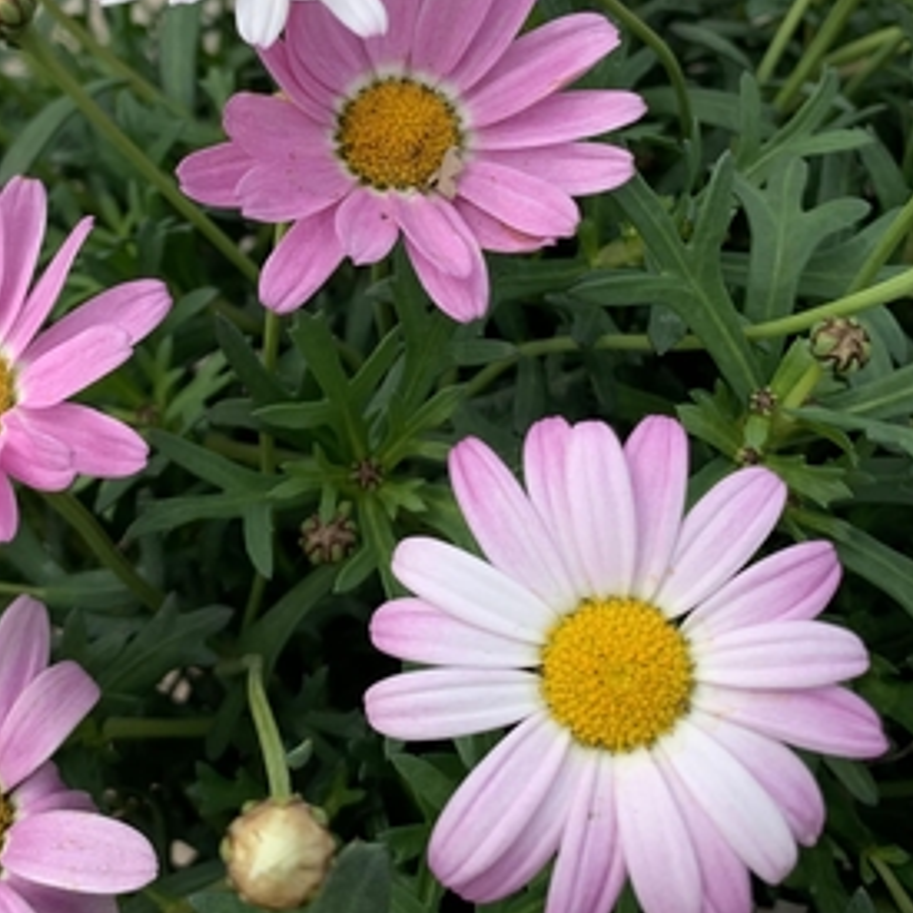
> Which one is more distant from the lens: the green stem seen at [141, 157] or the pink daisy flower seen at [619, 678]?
the green stem
